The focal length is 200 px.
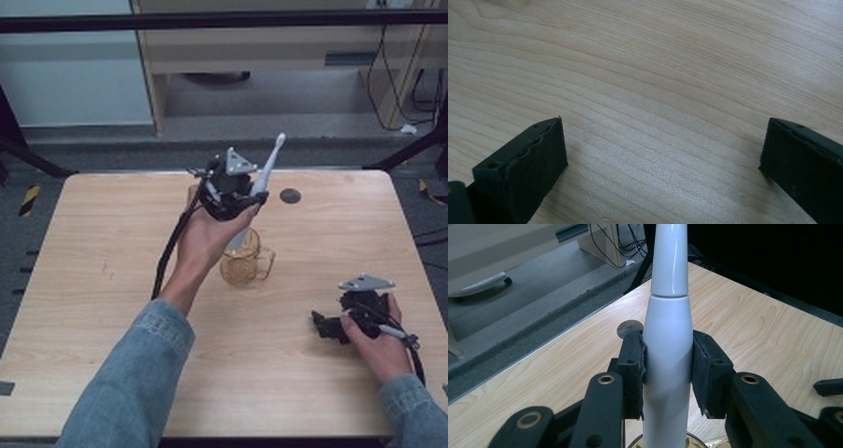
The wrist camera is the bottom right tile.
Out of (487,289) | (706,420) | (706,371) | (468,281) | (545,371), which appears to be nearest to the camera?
(706,371)

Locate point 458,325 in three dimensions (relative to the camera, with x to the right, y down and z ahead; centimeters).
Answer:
(-122.2, -7.1, 131.1)

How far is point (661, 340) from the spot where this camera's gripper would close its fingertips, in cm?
2.5

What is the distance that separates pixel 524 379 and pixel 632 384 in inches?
12.29

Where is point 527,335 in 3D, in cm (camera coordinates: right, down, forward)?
(-71.2, -0.4, 121.4)

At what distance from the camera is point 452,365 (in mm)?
1108

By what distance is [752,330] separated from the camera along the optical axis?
349 mm

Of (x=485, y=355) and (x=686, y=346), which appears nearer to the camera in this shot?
(x=686, y=346)

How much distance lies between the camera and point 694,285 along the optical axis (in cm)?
44.1

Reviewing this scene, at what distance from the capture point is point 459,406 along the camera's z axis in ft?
0.979

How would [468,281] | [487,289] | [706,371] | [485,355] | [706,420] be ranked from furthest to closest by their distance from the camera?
[487,289] > [485,355] > [468,281] > [706,420] > [706,371]

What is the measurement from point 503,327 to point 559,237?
0.658 meters

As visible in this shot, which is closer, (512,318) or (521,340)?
(521,340)

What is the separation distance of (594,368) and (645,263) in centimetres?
106.2

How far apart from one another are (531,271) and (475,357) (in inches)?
32.48

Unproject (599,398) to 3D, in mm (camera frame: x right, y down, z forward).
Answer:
(-14, 19, 62)

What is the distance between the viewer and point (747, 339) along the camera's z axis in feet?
1.112

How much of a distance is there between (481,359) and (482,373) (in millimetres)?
101

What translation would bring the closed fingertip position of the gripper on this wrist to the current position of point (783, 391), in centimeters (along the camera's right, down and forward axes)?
(18.2, 6.9, 16.5)

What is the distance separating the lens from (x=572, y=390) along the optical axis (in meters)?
0.302

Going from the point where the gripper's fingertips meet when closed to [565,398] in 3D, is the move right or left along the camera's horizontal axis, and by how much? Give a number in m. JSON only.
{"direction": "left", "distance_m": 0.126}

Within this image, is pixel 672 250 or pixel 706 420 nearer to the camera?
pixel 672 250

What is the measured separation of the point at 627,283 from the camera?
1476 millimetres

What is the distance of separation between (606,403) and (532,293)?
165.5 centimetres

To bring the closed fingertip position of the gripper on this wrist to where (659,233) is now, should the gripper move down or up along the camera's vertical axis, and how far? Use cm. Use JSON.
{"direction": "up", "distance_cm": 5.1}

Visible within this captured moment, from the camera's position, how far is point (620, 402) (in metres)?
0.060

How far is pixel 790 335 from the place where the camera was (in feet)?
1.106
